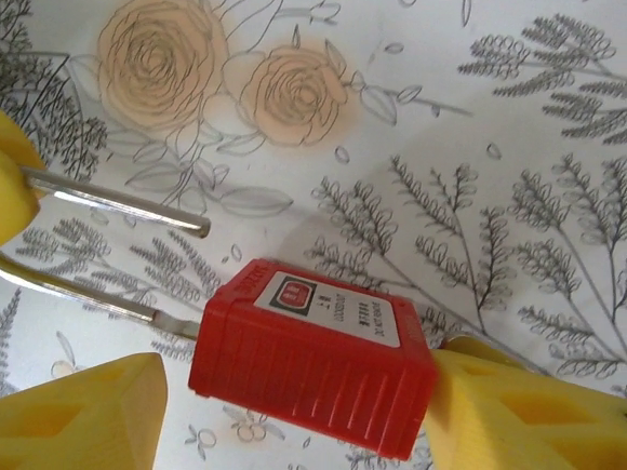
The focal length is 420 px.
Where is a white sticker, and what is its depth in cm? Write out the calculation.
Position in the image: (356, 313)
Endpoints: (265, 287), (396, 325)
Size in the image = sqrt((396 - 265)^2 + (325 - 287)^2) = 136 px
Physical size: about 3.0 cm
Depth = focal length * physical size / size in the image = 420 * 3.0 / 136 = 9.3 cm
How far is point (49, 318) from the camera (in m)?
0.14
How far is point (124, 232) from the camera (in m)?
0.13
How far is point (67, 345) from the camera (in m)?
0.14
